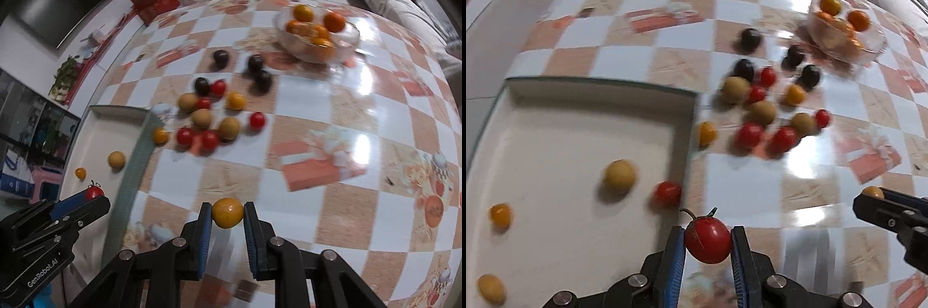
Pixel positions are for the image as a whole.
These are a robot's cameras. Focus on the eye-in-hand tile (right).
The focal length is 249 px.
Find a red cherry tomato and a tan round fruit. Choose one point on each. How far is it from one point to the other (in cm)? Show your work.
Red cherry tomato: pixel (707, 244), depth ≈ 11.1 cm
Tan round fruit: pixel (620, 175), depth ≈ 17.6 cm
Offset across the image ≈ 7.1 cm
Depth offset = 17.6 - 11.1 = 6.5 cm
Total distance = √(offset across the image² + depth offset²) = √(7.1² + 6.5²) = 9.6 cm
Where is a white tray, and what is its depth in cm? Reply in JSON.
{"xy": [552, 152], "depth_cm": 19.8}
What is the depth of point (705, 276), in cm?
18.4
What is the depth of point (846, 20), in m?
0.280
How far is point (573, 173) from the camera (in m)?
0.195
